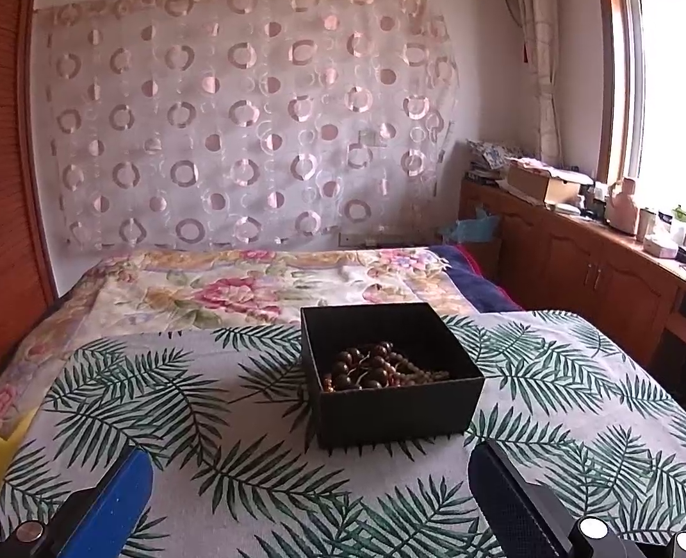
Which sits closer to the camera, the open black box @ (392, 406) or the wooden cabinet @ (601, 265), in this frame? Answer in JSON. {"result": "open black box"}
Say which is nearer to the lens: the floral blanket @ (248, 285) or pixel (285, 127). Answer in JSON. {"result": "floral blanket @ (248, 285)"}
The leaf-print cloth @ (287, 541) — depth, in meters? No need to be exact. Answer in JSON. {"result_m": 0.2}
